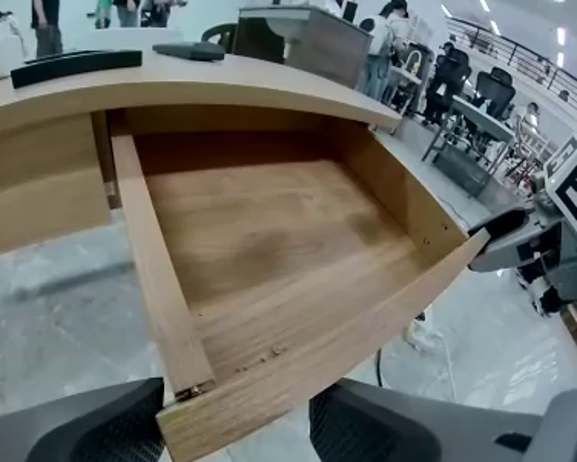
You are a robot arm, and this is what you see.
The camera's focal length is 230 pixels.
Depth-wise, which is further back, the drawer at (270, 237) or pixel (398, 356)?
pixel (398, 356)

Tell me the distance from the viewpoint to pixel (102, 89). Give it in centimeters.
9.8

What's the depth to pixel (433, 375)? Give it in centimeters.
54.9

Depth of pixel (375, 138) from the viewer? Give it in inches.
10.8

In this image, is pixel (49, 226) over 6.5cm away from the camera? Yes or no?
Yes.

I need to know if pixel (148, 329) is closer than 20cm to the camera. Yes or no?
No.

